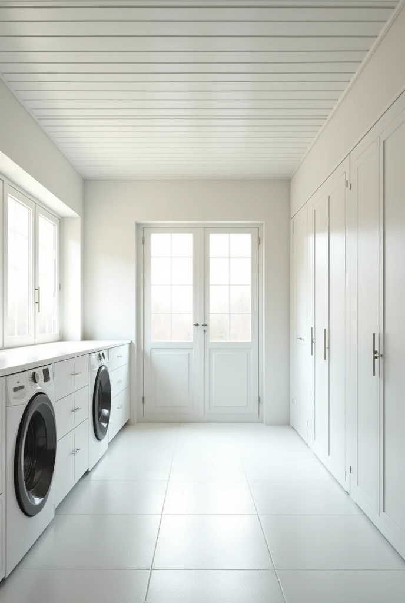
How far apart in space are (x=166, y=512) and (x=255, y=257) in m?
2.98

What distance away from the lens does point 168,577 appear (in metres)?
1.86

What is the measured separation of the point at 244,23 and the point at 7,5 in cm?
111

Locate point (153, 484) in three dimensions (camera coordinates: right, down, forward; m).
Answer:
(-0.33, 1.22, 2.93)

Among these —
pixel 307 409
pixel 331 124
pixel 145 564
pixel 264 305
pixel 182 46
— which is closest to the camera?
pixel 145 564

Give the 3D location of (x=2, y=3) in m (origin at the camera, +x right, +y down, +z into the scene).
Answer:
(-0.92, -1.37, 2.01)

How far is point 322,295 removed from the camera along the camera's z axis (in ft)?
10.9

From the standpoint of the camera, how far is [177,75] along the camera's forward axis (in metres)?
2.61

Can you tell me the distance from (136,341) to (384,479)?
303 centimetres

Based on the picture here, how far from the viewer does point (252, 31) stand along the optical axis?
222 cm

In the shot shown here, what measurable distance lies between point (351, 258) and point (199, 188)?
2.43 meters

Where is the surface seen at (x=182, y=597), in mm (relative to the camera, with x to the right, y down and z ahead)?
(-78, 1171, 1727)

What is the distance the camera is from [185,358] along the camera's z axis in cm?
476

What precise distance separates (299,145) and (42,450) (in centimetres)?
308

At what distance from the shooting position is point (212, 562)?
1977mm

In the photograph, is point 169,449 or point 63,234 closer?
point 169,449

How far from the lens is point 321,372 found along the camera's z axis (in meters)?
3.39

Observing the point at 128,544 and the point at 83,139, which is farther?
the point at 83,139

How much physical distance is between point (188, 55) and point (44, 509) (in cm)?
252

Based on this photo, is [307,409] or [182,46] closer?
[182,46]

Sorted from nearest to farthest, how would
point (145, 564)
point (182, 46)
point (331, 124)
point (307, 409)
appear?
1. point (145, 564)
2. point (182, 46)
3. point (331, 124)
4. point (307, 409)

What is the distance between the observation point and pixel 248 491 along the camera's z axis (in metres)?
2.80

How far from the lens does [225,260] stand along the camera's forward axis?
4.82 metres
